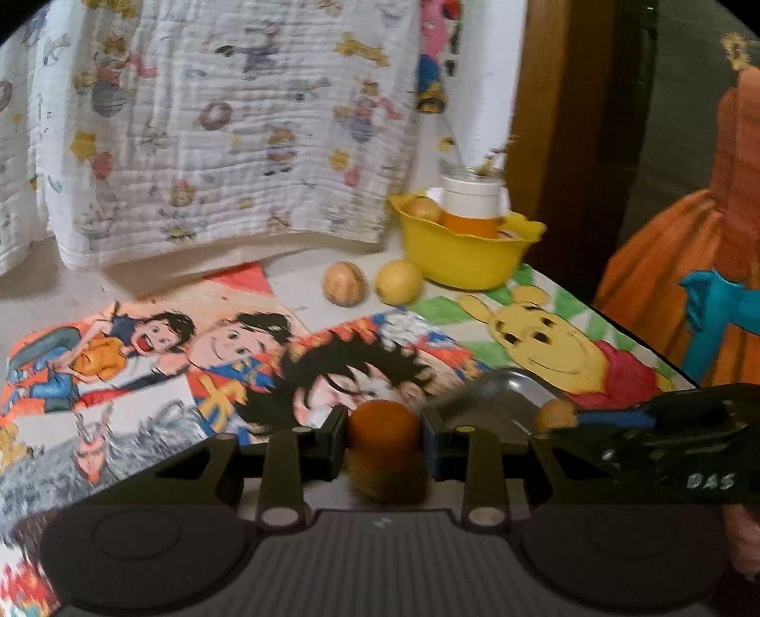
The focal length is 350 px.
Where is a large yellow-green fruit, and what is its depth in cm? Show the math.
Position in the image: (399, 279)
Opposite edges: (375, 282), (422, 282)
Size in pixels = 422 - 375 = 47 px
Real size ≈ 5.7 cm
Depth = focal length · real size / size in pixels = 350 · 5.7 / 47 = 42.4 cm
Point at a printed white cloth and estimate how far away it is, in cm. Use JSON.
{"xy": [156, 127], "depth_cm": 25.3}
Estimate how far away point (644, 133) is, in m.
0.45
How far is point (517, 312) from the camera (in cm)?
45.4
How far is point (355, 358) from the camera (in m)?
0.34
